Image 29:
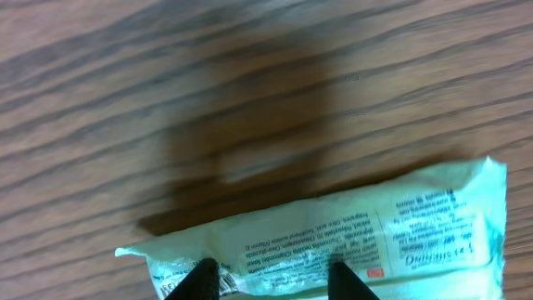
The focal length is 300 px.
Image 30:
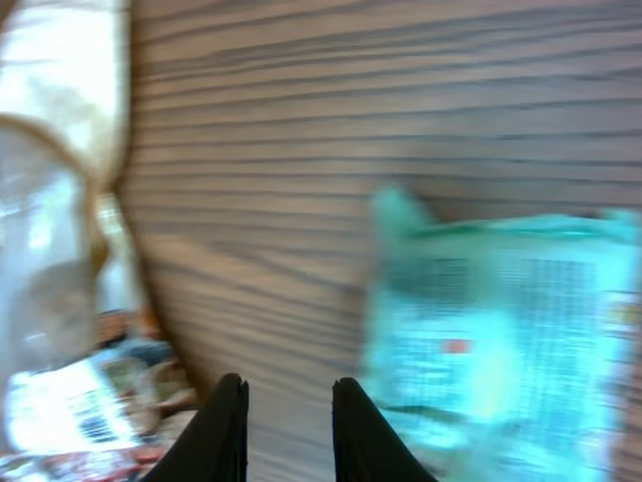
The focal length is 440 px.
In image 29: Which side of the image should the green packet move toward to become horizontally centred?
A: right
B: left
B: left
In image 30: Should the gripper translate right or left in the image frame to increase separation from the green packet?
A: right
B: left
B: left
